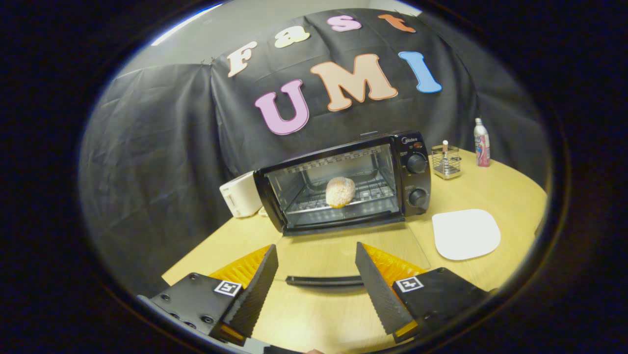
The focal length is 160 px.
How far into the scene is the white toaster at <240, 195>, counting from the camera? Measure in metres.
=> 0.555 metres
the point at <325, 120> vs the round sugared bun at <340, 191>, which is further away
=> the point at <325, 120>
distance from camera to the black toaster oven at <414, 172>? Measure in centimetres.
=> 23.9 centimetres
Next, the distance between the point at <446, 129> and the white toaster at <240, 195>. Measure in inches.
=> 39.4 inches
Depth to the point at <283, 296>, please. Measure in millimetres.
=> 190 millimetres
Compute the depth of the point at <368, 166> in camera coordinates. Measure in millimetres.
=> 486 millimetres
